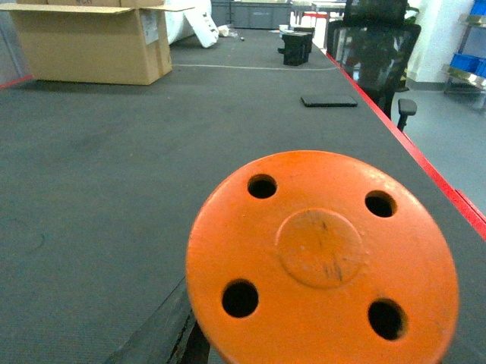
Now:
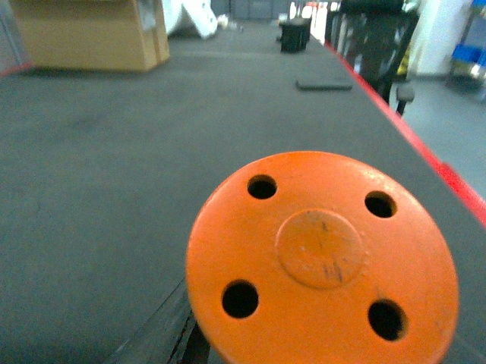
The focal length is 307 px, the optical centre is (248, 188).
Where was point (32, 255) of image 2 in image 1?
[36, 293]
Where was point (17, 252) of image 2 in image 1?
[20, 290]
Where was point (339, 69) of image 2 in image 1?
[343, 84]
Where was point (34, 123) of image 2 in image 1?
[36, 142]
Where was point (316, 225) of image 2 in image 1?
moved
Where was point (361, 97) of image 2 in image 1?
[367, 113]
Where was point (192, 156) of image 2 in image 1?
[199, 179]
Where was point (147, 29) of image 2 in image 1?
[150, 42]
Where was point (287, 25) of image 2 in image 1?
[289, 38]
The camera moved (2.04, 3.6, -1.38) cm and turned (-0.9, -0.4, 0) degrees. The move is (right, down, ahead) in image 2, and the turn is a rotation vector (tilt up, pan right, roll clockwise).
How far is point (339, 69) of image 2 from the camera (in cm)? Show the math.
In image 1: (343, 84)
Lens distortion: small
Corrected for the turn = (343, 84) rotated by (0.9, 0.4, 0) degrees = (346, 78)
Disparity in y = 78 − 69 = 9 px, too small to triangulate
Depth by eye ≈ 120.3 cm
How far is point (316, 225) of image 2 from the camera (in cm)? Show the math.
In image 1: it moved, so can't triangulate
Depth by eye ≈ 7.8 cm
